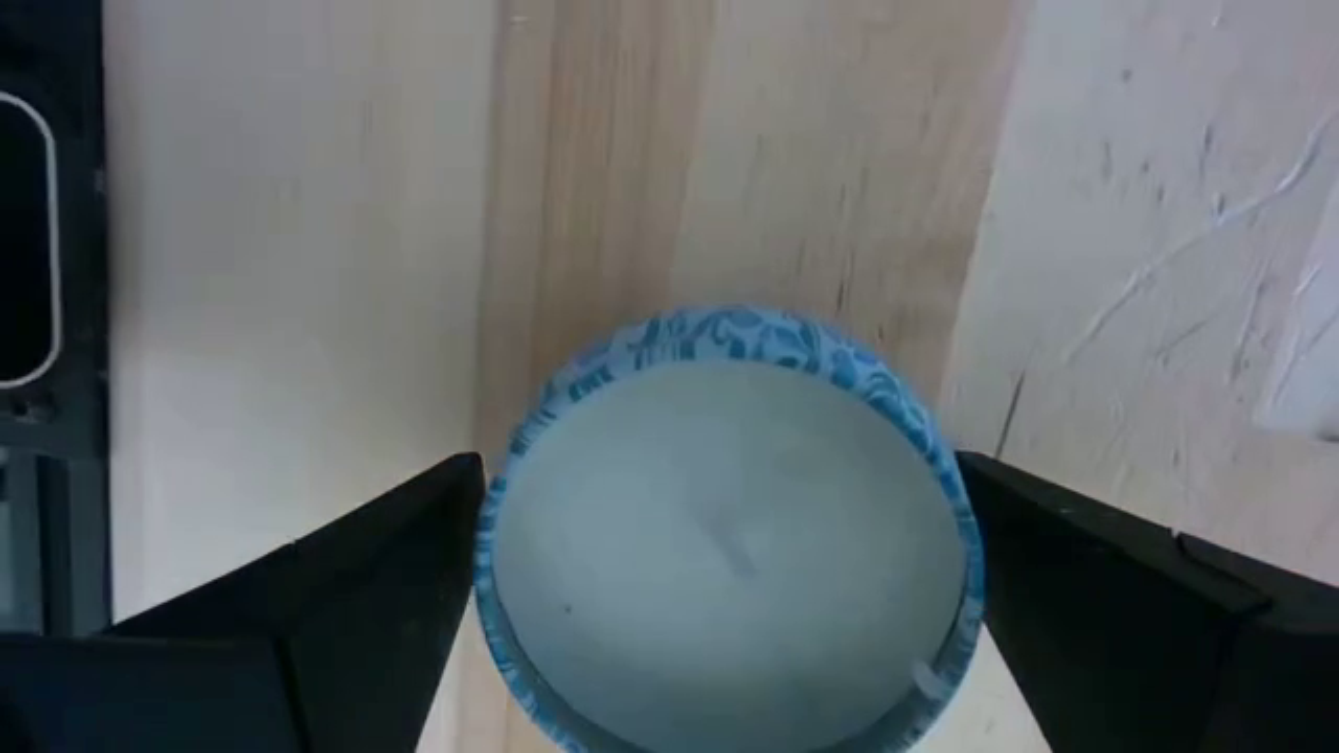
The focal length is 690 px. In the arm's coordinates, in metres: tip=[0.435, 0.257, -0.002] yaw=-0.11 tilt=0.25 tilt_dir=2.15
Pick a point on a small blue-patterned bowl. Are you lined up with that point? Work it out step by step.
Small blue-patterned bowl: at (722, 526)
Going straight down, the gripper lands at: (732, 488)
Offset right in the image ≈ 0.000 m
Offset up in the image ≈ 0.002 m
Image right, in the arm's axes = (cos(yaw), sin(yaw)) = (cos(-0.11), sin(-0.11)) = (0.994, -0.110)
Image up, in the arm's axes = (-sin(yaw), cos(yaw)) = (0.110, 0.994)
Move = offset right × image right + offset up × image up = 0.000 × (0.994, -0.110) + 0.002 × (0.110, 0.994) = (0.000, 0.002) m
Target = tip + move = (0.435, 0.257) + (0.000, 0.002) = (0.435, 0.259) m
Distance to move = √(0.000² + 0.002²) = 0.002 m
Lined up (within 0.02 m)? 0.002 < 0.02, so yes
